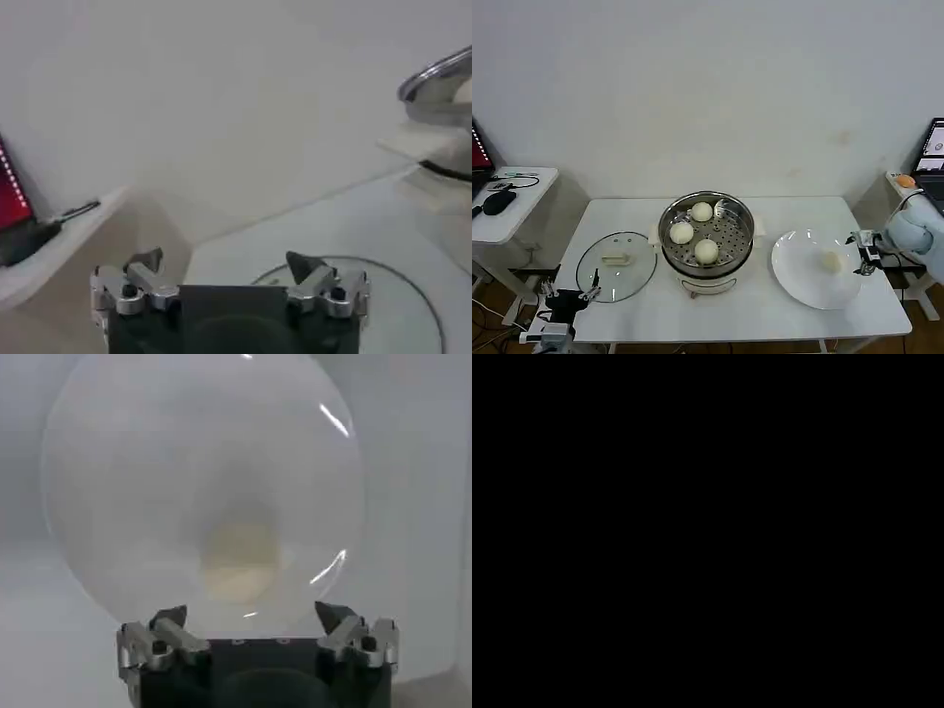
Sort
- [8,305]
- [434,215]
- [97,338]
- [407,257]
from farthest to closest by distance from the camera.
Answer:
[97,338], [434,215], [407,257], [8,305]

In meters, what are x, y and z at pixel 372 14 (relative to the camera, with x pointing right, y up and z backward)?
(0.245, 0.293, -0.592)

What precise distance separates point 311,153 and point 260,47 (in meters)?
0.239

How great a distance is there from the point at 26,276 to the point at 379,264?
0.487 metres

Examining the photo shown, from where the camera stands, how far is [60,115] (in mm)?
685

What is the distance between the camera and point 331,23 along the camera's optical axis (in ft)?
1.973

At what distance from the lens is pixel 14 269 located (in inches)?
17.68

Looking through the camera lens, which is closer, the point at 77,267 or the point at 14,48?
the point at 14,48

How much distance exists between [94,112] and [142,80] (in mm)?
135

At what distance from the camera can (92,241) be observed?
791 millimetres

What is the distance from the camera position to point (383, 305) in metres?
0.407

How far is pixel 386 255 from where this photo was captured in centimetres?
48.2

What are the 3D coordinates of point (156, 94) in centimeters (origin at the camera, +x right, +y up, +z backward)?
(-17.0, 17.5, -66.2)

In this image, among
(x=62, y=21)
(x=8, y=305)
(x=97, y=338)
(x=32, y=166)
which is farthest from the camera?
(x=97, y=338)

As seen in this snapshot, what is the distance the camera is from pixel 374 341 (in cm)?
37.0

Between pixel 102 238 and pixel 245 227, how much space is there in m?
0.369

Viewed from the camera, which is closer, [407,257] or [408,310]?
[408,310]

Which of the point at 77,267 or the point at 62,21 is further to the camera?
the point at 77,267

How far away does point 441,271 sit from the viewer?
0.418 meters

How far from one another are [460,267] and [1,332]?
1.174 m

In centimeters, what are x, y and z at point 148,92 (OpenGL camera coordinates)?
(-18.6, 18.1, -66.0)

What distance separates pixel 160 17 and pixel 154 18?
0.047 feet

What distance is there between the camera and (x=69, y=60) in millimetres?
646
